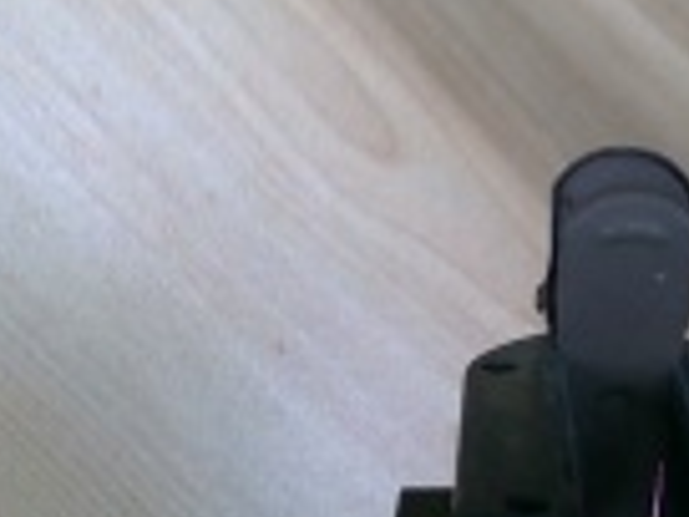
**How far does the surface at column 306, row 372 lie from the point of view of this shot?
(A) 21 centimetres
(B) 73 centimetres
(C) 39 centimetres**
A

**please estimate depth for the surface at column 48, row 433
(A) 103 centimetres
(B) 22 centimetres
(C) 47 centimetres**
B

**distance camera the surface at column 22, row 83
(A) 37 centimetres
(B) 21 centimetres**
B

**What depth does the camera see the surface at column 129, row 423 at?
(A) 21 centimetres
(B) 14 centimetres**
A

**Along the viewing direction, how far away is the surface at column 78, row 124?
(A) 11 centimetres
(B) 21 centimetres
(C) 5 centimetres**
B

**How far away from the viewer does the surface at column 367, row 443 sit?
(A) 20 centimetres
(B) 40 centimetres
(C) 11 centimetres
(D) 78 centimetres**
A

